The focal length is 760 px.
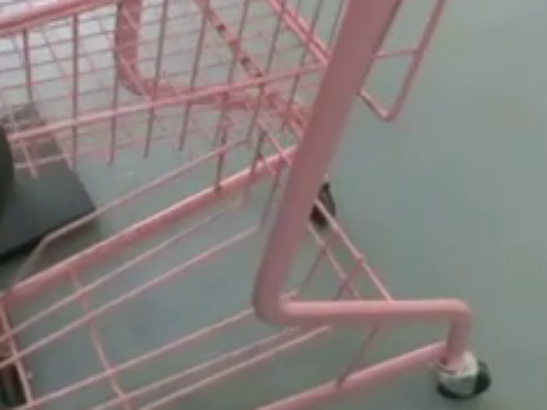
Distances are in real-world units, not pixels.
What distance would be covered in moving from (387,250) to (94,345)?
0.509m

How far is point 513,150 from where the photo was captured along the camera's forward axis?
1.449m

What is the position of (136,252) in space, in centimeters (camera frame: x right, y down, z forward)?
(-21.8, 7.6, 119.6)

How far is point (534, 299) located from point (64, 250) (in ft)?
2.493

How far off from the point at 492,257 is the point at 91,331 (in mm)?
668

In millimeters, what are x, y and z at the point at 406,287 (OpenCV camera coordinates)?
(214, 135, 1256)

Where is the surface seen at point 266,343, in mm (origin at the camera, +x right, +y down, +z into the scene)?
(-12, 202, 1115)

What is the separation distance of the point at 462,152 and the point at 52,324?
0.799 metres

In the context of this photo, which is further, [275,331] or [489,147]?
[489,147]

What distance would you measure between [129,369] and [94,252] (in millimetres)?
186

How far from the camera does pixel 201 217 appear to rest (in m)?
1.249

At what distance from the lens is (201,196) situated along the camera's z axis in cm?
119.5

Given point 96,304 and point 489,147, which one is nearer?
point 96,304

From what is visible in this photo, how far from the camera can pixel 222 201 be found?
4.156ft

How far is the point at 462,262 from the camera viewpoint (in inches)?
50.87

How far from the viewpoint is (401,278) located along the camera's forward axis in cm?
126.6

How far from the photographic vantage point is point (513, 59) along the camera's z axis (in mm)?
1597

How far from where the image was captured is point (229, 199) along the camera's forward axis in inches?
50.05

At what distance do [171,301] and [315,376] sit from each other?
0.246 meters

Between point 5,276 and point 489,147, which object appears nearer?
point 5,276

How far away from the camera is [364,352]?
1099mm
